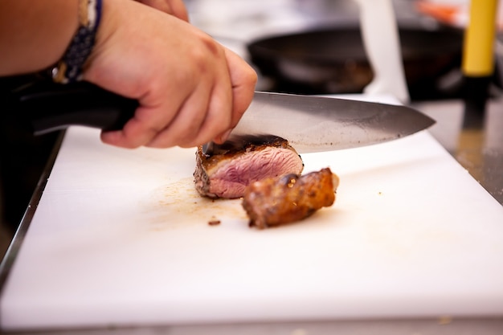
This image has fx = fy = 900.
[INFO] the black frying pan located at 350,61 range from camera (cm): 103.3
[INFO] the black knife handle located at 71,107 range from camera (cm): 63.2
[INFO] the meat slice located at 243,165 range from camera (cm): 73.4
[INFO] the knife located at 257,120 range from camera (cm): 74.8
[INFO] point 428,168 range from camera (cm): 76.7
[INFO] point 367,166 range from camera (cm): 77.8
